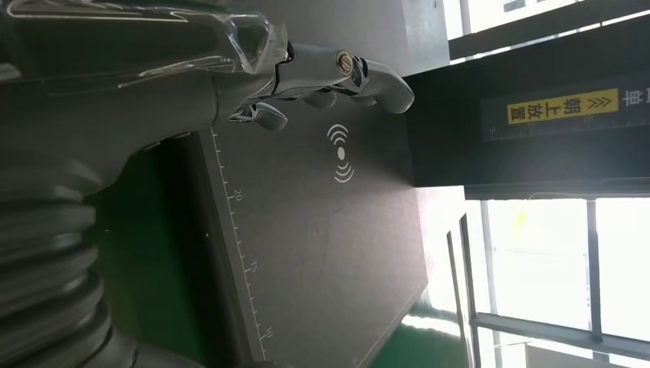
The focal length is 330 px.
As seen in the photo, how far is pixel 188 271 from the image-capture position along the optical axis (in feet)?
0.577

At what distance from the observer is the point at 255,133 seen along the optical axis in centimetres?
19.5
